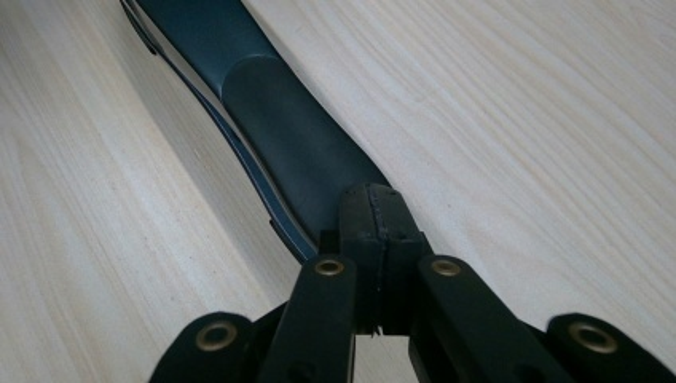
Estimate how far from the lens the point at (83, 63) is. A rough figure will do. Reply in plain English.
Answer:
Its depth is about 21 cm.
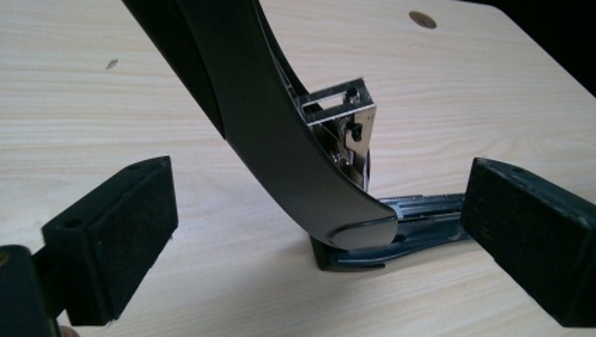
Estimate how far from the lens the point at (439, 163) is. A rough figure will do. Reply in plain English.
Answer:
Its depth is about 31 cm.
